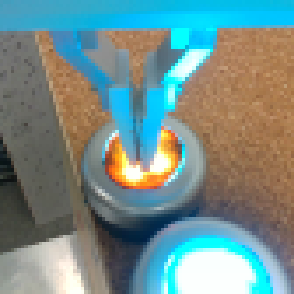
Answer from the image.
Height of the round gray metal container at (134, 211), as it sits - 1.6 inches
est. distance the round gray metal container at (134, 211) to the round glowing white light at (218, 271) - 2.0 inches
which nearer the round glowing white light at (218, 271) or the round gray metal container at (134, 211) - the round glowing white light
